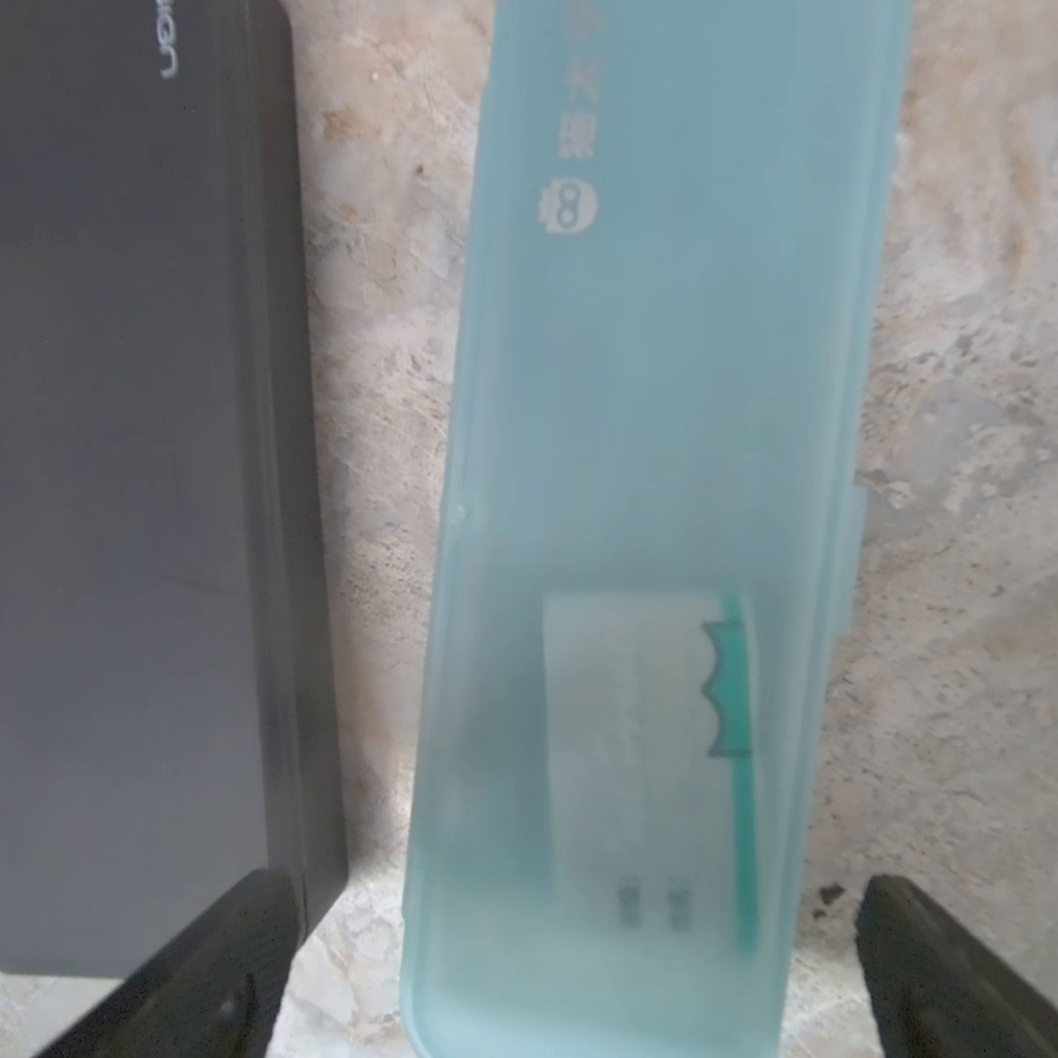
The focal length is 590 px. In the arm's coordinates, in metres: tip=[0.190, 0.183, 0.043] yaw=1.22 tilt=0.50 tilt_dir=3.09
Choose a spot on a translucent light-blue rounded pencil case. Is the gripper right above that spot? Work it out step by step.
Translucent light-blue rounded pencil case: pixel (660, 413)
Going straight down, the gripper lands at: (609, 798)
Gap right in the image: about 0.012 m
Gap up in the image: about 0.076 m
Image right, in the arm's axes = (cos(yaw), sin(yaw)) = (cos(1.22), sin(1.22)) = (0.344, 0.939)
Image up, in the arm's axes = (-sin(yaw), cos(yaw)) = (-0.939, 0.344)
Move = gap right * image right + gap up * image up = 0.012 * (0.344, 0.939) + 0.076 * (-0.939, 0.344) = (-0.067, 0.037) m
Goal = tip + move = (0.190, 0.183) + (-0.067, 0.037) = (0.123, 0.220) m
Distance to move = sqrt((-0.067)^2 + 0.037^2) = 0.077 m
Lined up (within 0.02 m)? 0.077 >= 0.02, so no
